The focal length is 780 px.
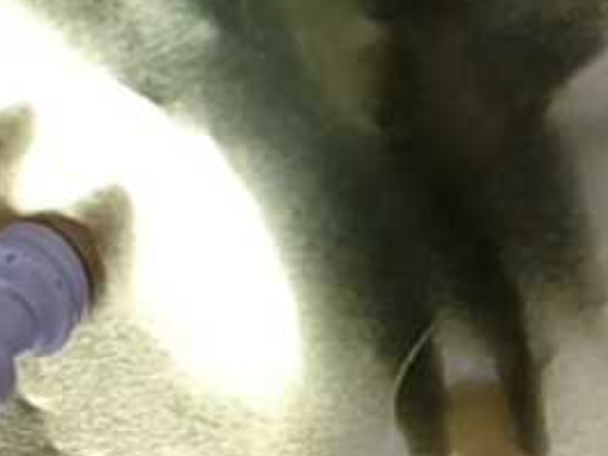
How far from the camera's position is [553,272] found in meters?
0.088

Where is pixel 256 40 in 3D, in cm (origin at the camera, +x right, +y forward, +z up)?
(-0.5, 8.2, 2.0)

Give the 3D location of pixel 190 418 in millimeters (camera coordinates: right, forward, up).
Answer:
(-16, 104, -25)

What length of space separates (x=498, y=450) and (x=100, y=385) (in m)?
0.054

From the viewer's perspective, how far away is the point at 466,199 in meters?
0.086

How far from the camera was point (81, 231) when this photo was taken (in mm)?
95

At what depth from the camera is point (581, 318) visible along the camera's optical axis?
0.090m

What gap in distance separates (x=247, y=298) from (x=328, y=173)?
0.019 metres

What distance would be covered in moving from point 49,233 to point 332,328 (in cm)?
3.7

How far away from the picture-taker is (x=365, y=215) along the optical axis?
8.8cm

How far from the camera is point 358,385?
0.321 feet

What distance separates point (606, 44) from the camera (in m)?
0.076

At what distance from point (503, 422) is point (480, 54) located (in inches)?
1.88

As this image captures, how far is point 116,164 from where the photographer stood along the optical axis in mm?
90

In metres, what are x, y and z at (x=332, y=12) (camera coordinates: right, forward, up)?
(0.003, 0.080, 0.022)

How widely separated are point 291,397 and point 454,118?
0.042 meters

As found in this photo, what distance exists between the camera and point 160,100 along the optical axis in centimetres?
8.6
